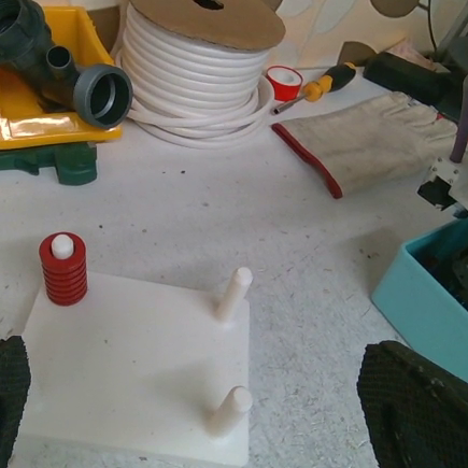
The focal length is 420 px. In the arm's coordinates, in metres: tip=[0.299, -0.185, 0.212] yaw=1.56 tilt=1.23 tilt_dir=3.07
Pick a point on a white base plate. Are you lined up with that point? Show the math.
White base plate: pixel (132, 364)
Spot straight below the gripper: below the picture
Offset right in the picture ≈ -0.016 m
Offset up in the picture ≈ 0.086 m
Picture right, in the arm's axes = (cos(yaw), sin(yaw)) = (cos(1.56), sin(1.56)) = (0.011, 1.000)
Picture up, in the arm's axes = (-sin(yaw), cos(yaw)) = (-1.000, 0.011)
Move = offset right × picture right + offset up × picture up = -0.016 × (0.011, 1.000) + 0.086 × (-1.000, 0.011) = (-0.086, -0.015) m
Target = tip + move = (0.299, -0.185) + (-0.086, -0.015) = (0.213, -0.200) m
Length of the move = √((-0.086)² + (-0.015)²) = 0.087 m
Lined up (within 0.02 m)? 0.087 ≥ 0.02, so no
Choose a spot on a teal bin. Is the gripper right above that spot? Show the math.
Teal bin: pixel (420, 309)
Spot straight below the gripper: below the picture
Offset right in the picture ≈ 0.195 m
Offset up in the picture ≈ 0.131 m
Picture right, in the arm's axes = (cos(yaw), sin(yaw)) = (cos(1.56), sin(1.56)) = (0.011, 1.000)
Picture up, in the arm's axes = (-sin(yaw), cos(yaw)) = (-1.000, 0.011)
Move = offset right × picture right + offset up × picture up = 0.195 × (0.011, 1.000) + 0.131 × (-1.000, 0.011) = (-0.129, 0.196) m
Target = tip + move = (0.299, -0.185) + (-0.129, 0.196) = (0.170, 0.011) m
Length of the move = √((-0.129)² + 0.196²) = 0.235 m
Lined up (within 0.02 m)? 0.235 ≥ 0.02, so no
